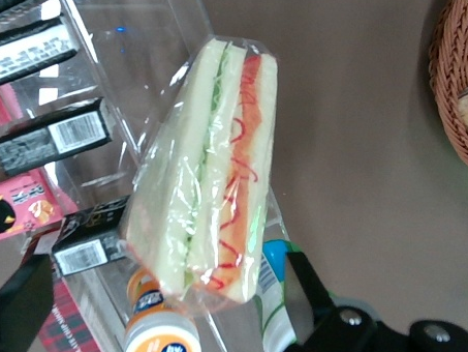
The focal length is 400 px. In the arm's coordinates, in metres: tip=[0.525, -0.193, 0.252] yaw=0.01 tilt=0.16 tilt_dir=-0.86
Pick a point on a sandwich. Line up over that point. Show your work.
Sandwich: pixel (208, 171)
Where the gripper would land: (170, 239)
Offset right in the picture ≈ 0.020 m
Offset up in the picture ≈ 0.019 m
Picture right, in the arm's axes = (cos(yaw), sin(yaw)) = (cos(0.01), sin(0.01)) = (1.000, 0.010)
Picture up, in the arm's axes = (-sin(yaw), cos(yaw)) = (-0.010, 1.000)
Move = offset right * picture right + offset up * picture up = 0.020 * (1.000, 0.010) + 0.019 * (-0.010, 1.000) = (0.020, 0.019) m
New position = tip + move = (0.525, -0.193) + (0.020, 0.019) = (0.545, -0.174) m
Distance to move = sqrt(0.020^2 + 0.019^2) = 0.028 m
Lined up before the move (within 0.02 m)? 0.028 >= 0.02, so no
